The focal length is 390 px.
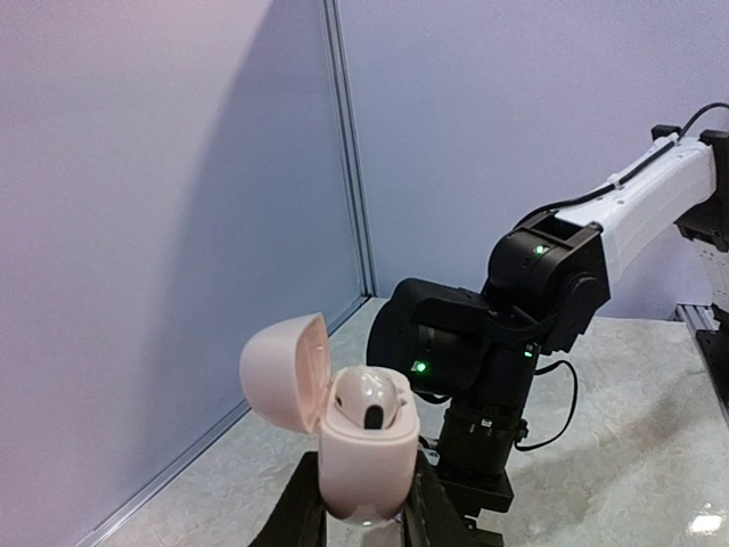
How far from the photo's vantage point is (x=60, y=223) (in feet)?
1.115

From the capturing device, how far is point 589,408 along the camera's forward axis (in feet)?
1.490

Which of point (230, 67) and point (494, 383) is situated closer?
point (494, 383)

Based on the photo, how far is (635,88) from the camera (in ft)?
1.791

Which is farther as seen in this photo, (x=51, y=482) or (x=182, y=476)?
(x=182, y=476)

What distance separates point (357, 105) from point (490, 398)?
29.36 inches

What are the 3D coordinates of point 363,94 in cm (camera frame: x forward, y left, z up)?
(80.9, -0.7, 38.8)

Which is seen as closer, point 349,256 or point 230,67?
point 230,67

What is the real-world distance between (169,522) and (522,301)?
461mm

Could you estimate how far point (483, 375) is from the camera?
0.247 metres

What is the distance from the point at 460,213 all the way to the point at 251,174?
44.4 cm

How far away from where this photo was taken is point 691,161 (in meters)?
0.235

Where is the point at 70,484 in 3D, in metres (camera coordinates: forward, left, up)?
(0.329, 0.355, -0.265)

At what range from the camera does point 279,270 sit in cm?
69.1

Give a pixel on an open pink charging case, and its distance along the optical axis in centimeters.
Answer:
[366,454], 6.5 centimeters

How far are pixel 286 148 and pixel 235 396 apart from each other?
1.468 ft

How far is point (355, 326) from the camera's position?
790mm

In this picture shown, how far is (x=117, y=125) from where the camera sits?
39.0cm
